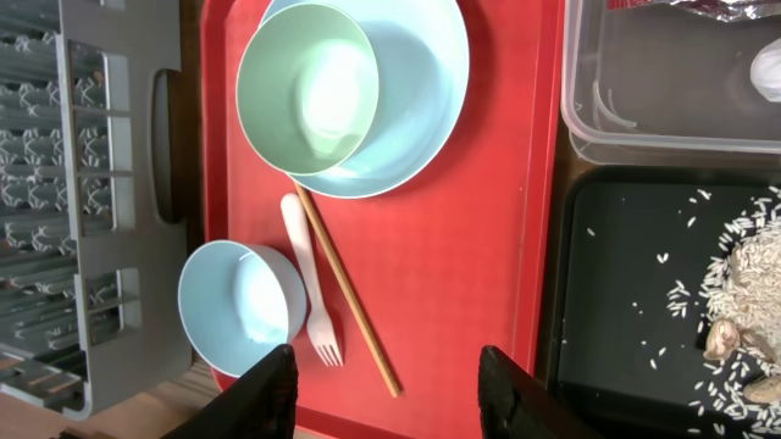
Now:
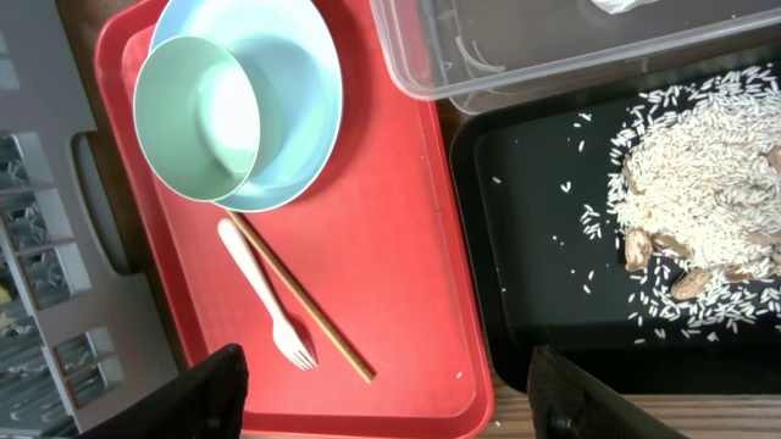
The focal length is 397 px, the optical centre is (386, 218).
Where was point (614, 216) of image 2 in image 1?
[705, 300]
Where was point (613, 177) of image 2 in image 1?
[715, 261]
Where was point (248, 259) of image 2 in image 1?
[303, 240]
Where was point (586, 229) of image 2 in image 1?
[670, 305]
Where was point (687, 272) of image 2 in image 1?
[768, 376]
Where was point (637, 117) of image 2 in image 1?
[760, 209]
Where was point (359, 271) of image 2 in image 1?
[417, 283]
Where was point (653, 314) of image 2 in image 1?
[717, 407]
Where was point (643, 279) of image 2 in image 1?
[717, 371]
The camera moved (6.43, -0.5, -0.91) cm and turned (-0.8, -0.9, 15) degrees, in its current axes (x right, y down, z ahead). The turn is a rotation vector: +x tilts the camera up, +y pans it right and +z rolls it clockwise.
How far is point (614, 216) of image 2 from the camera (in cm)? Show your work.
Same point in image 1: (705, 300)
Lens distortion: small
Corrected for the turn = (705, 300) rotated by (0.8, 0.9, -15) degrees = (725, 208)
Shift in x = 725 - 614 = 111 px
Pixels from centre = 725 - 386 = 339 px
Depth = (focal length · move right - pixels from centre · move ahead) / shift = (397 · 6.43 - 339 · (-0.91)) / 111 = (2552.71 - (-308.49)) / 111 = 2861.2 / 111 = 25.8 cm
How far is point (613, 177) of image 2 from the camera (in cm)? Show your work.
Same point in image 1: (715, 261)
Lens distortion: small
Corrected for the turn = (715, 261) rotated by (0.8, 0.9, -15) degrees = (725, 167)
Shift in x = 725 - 613 = 112 px
Pixels from centre = 725 - 386 = 339 px
Depth = (focal length · move right - pixels from centre · move ahead) / shift = (397 · 6.43 - 339 · (-0.91)) / 112 = (2552.71 - (-308.49)) / 112 = 2861.2 / 112 = 25.5 cm
